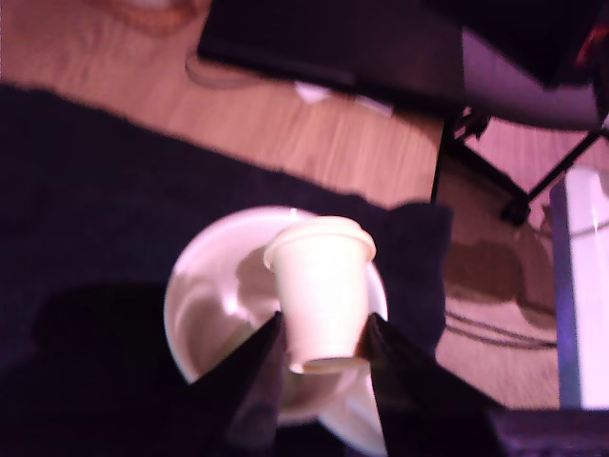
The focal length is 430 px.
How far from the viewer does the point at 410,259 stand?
0.816 feet

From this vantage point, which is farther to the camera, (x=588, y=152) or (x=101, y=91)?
(x=588, y=152)

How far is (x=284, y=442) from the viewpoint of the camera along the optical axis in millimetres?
204

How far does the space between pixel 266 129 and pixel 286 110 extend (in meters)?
0.03

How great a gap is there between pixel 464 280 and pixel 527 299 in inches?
7.50

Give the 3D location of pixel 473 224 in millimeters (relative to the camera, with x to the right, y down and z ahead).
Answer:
(504, -25, 1307)

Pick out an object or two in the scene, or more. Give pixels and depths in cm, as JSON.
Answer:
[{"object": "capsule", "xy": [323, 292], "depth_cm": 11.7}]

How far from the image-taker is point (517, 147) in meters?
1.54

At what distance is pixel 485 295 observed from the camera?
119.3 cm

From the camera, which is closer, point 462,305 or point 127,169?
point 127,169

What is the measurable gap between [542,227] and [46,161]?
4.699ft

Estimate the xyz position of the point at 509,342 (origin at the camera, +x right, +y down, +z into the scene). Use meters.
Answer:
(0.529, 0.288, 1.130)

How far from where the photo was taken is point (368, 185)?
0.980 ft

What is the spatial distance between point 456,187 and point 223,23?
1.17 metres

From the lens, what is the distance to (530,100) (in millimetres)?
785

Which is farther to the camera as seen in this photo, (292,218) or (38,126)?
(38,126)

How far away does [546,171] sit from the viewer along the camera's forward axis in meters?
1.50

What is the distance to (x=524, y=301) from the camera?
1215mm
